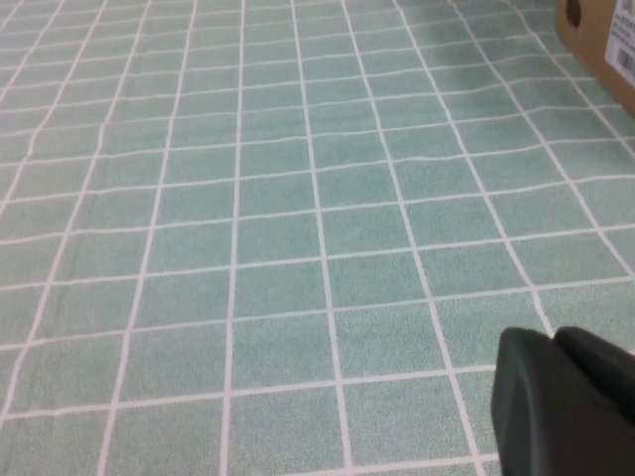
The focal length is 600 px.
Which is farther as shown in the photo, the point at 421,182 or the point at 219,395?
the point at 421,182

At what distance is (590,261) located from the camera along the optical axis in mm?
289

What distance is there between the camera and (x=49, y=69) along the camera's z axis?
0.499 meters

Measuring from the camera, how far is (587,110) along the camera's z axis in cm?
38.7

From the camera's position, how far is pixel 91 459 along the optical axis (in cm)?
23.3

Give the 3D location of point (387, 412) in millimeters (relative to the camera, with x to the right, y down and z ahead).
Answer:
(29, 66, 238)

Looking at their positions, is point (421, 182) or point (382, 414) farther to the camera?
point (421, 182)

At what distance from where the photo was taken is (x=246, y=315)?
0.281 m

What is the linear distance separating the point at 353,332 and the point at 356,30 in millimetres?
327

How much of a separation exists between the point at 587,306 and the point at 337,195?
143 mm

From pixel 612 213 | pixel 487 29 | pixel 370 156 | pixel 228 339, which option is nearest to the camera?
pixel 228 339

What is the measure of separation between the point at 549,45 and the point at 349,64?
15.1 centimetres

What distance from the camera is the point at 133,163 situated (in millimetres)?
385

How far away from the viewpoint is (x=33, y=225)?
34.5 cm

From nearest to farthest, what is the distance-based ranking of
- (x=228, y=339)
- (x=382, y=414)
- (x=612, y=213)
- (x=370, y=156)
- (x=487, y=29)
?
(x=382, y=414)
(x=228, y=339)
(x=612, y=213)
(x=370, y=156)
(x=487, y=29)

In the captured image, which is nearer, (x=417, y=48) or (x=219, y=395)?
(x=219, y=395)

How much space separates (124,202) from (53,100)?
6.24 inches

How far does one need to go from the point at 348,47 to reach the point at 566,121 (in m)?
0.187

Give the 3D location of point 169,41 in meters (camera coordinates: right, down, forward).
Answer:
(-0.125, -0.178, 0.522)

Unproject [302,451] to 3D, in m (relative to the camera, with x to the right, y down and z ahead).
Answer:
(-0.005, 0.078, 0.229)

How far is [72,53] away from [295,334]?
37.9 centimetres

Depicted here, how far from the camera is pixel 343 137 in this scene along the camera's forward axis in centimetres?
38.8

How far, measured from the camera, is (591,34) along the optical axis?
1.356ft
